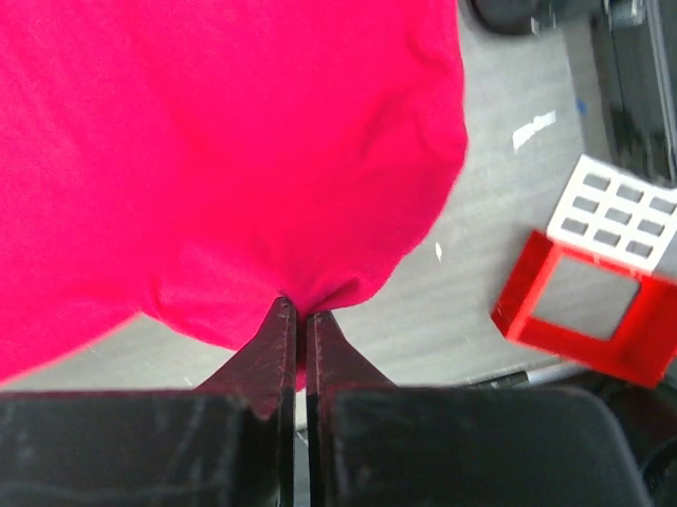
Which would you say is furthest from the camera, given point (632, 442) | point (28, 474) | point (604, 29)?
point (632, 442)

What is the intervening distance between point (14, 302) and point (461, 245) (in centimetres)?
29.9

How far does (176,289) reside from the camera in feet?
0.935

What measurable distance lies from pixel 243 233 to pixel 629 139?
0.726 feet

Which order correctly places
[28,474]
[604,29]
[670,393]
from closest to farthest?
[28,474] < [604,29] < [670,393]

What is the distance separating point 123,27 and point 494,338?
296 millimetres

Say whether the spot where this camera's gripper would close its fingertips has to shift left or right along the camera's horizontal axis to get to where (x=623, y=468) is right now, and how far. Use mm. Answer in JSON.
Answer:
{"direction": "right", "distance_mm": 31}

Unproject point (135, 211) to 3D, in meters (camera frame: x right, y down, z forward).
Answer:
(-0.127, -0.026, 0.280)

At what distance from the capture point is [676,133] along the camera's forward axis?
0.224 metres

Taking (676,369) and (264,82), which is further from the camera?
(676,369)

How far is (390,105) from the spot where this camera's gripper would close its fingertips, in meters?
0.150

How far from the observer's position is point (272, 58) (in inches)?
9.94

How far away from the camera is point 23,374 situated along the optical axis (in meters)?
0.315

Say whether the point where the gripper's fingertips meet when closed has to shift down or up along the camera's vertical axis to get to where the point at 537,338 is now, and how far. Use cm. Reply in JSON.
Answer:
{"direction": "down", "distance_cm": 3.4}

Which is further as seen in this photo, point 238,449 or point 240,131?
point 240,131

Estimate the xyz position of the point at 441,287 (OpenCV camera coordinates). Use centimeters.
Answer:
(6.6, 2.2, 30.0)

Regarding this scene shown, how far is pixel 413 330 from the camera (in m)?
0.308

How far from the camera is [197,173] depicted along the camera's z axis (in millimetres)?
275

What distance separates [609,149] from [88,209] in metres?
0.319

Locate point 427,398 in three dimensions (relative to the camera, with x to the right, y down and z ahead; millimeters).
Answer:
(7, 11, 34)

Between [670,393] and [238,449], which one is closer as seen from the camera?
[238,449]

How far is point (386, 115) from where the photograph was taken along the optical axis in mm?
253

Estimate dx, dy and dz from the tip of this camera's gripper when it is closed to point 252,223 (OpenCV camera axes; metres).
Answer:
(-0.042, -0.038, 0.128)

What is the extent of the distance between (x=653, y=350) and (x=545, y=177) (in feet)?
0.427

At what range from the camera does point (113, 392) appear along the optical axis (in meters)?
0.034

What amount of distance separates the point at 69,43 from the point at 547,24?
259mm

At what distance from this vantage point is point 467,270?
0.975ft
